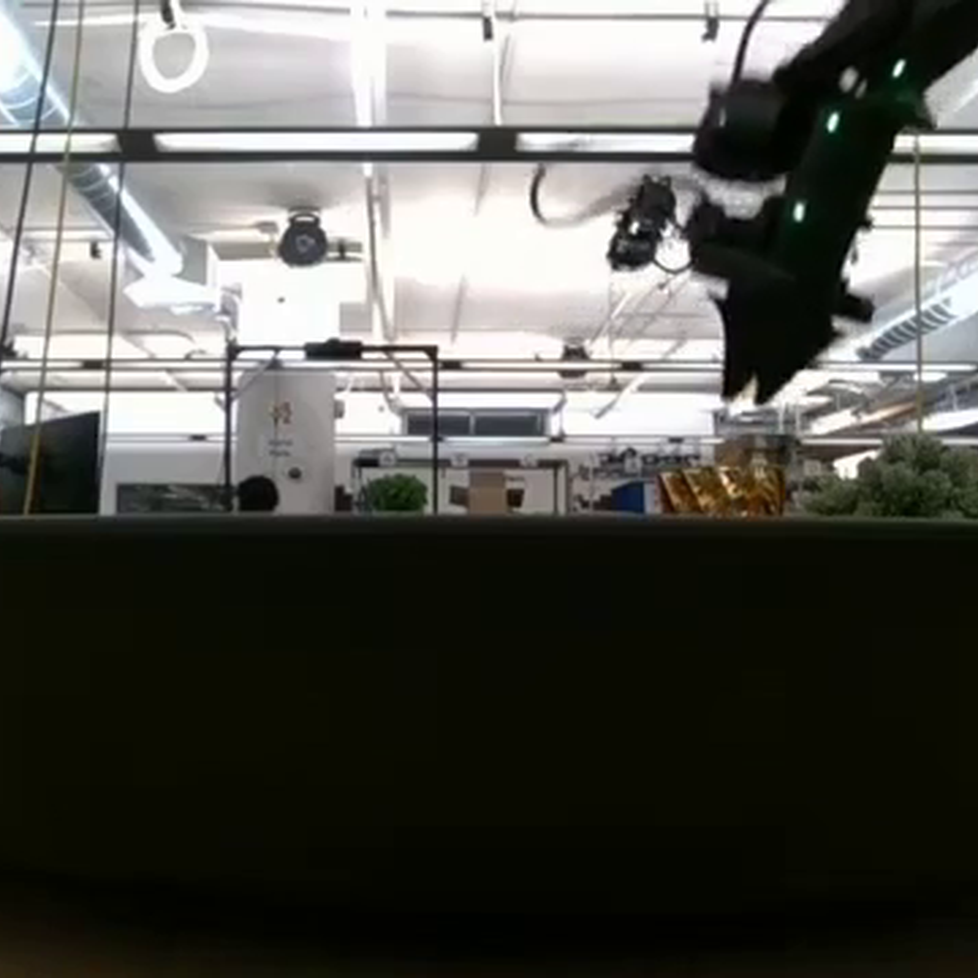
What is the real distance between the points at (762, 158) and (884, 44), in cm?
9.8
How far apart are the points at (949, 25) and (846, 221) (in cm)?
12.3
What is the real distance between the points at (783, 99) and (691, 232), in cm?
10.4
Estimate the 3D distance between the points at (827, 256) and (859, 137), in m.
0.075
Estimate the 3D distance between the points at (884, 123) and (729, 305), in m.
0.143
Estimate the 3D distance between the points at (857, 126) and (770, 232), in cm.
8.0
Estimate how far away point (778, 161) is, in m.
0.639
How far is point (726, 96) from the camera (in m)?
0.641
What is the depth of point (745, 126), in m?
0.625
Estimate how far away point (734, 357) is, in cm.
62.0
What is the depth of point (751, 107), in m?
0.624
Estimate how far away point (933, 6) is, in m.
0.532
